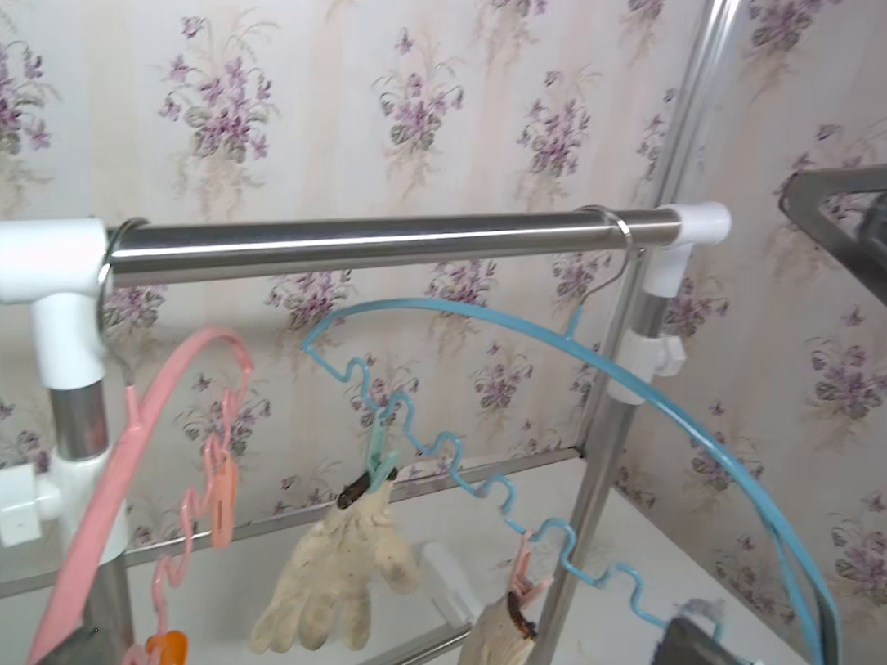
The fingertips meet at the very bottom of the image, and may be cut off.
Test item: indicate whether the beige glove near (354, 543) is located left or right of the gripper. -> left
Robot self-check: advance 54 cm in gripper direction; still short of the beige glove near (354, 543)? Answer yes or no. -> no
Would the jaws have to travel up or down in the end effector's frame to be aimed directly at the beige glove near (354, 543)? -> down
